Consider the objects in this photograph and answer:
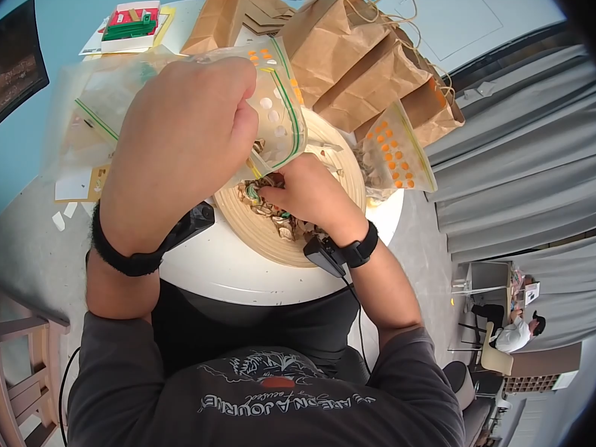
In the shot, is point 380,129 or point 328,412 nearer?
point 328,412

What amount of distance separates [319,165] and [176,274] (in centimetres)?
23.6

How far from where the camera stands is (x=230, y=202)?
304 millimetres

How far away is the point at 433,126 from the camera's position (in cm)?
39.3

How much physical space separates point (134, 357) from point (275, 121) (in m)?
0.316

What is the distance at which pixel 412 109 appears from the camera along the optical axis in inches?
15.25

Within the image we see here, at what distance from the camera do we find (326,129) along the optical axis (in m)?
0.430

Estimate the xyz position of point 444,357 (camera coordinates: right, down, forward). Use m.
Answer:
(1.594, 1.379, 1.782)

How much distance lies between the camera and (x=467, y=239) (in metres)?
1.909

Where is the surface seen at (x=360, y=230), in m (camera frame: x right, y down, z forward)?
(0.076, 0.008, 0.277)

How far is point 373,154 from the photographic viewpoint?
0.447 m

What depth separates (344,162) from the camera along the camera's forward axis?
0.442 metres

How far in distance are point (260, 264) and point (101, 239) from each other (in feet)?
0.816

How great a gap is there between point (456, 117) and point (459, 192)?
167.6cm

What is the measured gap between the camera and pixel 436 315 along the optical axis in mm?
1788

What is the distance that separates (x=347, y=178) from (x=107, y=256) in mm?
410

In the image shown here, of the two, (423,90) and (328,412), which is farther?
(423,90)

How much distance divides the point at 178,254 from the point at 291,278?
0.180 meters

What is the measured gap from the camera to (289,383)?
0.872 feet

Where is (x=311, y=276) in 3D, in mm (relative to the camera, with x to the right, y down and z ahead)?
(23, 90, 391)
